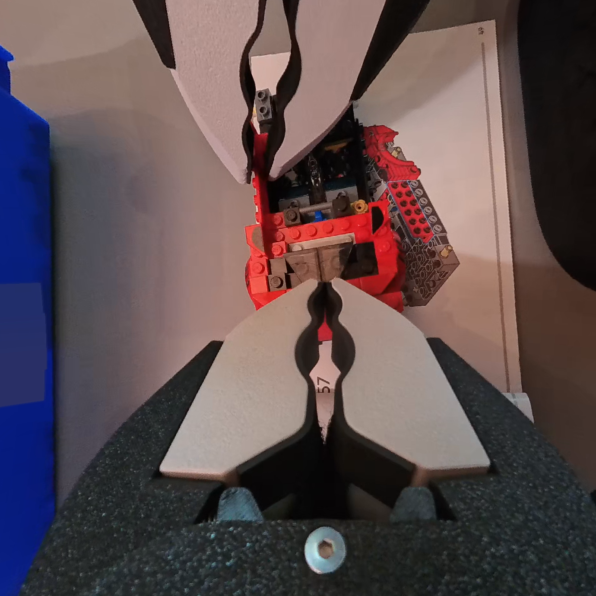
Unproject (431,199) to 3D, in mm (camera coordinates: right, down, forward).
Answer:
(69, -49, 170)

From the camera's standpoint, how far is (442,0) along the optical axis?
18.0 cm

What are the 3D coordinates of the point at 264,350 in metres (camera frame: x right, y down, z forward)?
(-0.008, 0.014, 0.094)

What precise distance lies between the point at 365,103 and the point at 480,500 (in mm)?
188

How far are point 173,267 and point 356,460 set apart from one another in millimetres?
165

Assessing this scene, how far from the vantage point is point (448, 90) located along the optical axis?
0.570ft

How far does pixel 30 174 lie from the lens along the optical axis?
0.208 m

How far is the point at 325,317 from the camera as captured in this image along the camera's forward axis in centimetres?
13.3

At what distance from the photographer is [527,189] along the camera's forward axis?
0.162 metres

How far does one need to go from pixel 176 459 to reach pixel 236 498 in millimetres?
15

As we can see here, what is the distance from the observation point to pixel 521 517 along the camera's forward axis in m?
0.052

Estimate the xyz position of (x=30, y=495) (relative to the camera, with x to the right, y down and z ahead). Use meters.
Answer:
(-0.136, 0.102, 0.189)

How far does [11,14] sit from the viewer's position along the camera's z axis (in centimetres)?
25.0

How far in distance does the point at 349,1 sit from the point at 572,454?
0.197 metres

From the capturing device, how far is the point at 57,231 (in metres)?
0.225

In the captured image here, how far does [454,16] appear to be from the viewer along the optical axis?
178 millimetres
